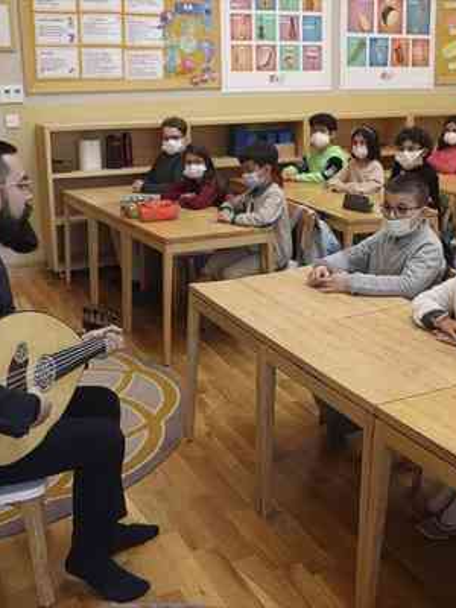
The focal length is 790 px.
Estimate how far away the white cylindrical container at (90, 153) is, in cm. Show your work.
Edges: (90, 139), (90, 171)
Physical size ≈ 23.3 cm
Size in pixels = 171 − 139 = 32 px
Distance = focal length × physical size / size in pixels = 790 × 23.3 / 32 = 575.2 cm
